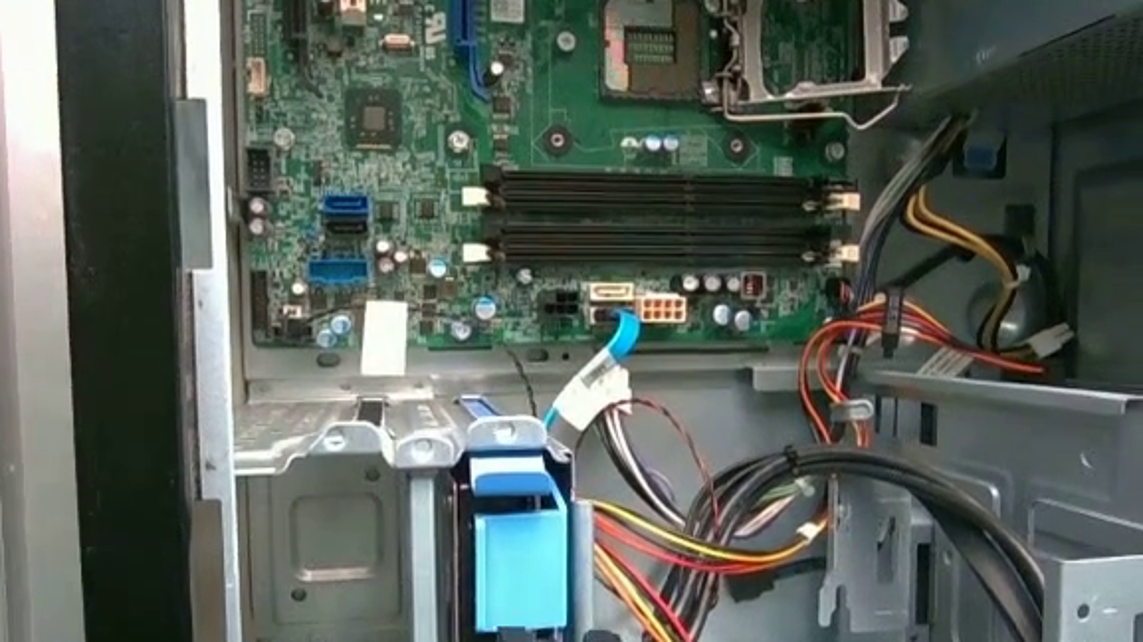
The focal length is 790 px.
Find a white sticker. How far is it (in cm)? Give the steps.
Pixel: (383, 351)
Endpoints: (384, 302), (384, 375)
Span in the image = 375 − 302 = 73 px
Real span ≈ 2.4 cm
Depth = focal length × real span / span in the image = 790 × 2.4 / 73 = 26.0 cm
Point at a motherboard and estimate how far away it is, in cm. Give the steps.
Pixel: (494, 143)
Endpoints: (244, 114), (832, 114)
Span in the image = 832 − 244 = 588 px
Real span ≈ 22.9 cm
Depth = focal length × real span / span in the image = 790 × 22.9 / 588 = 30.8 cm
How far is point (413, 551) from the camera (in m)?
0.17
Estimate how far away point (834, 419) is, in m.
0.32
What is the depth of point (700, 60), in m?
0.32
